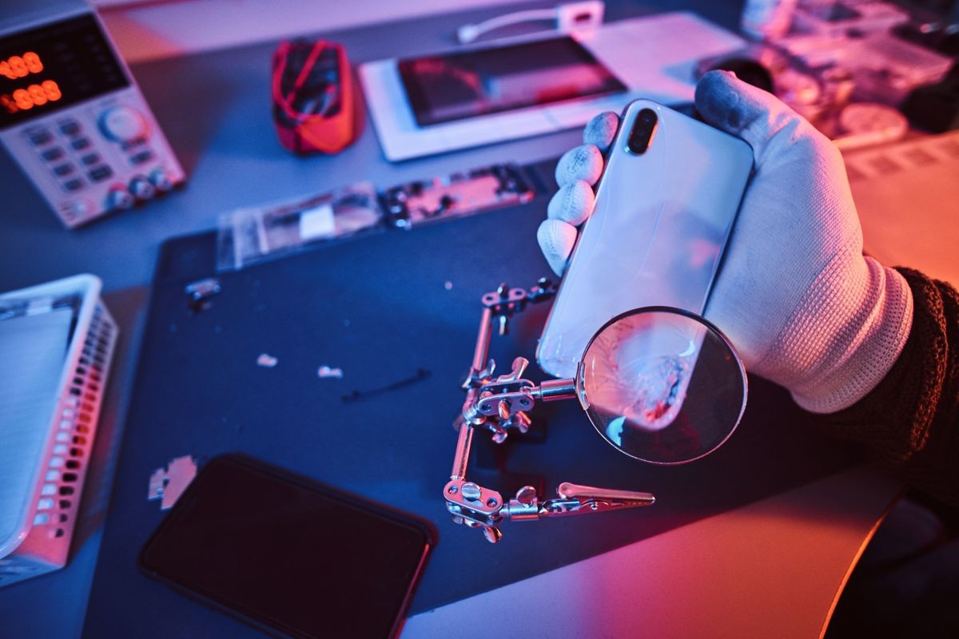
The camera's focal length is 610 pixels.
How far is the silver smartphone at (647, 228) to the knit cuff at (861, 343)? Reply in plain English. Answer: They're about 10.0 cm apart.
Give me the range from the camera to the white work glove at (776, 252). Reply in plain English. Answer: Approximately 26.9 cm.
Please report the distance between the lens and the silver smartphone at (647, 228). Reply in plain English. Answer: The silver smartphone at (647, 228) sits about 27.4 cm away.
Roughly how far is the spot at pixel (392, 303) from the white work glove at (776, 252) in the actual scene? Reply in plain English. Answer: Estimated: 19.1 cm.
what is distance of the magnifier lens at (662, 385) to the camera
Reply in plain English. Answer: Approximately 25.7 cm.
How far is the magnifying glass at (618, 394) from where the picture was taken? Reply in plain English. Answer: It's roughly 25.0 cm from the lens.
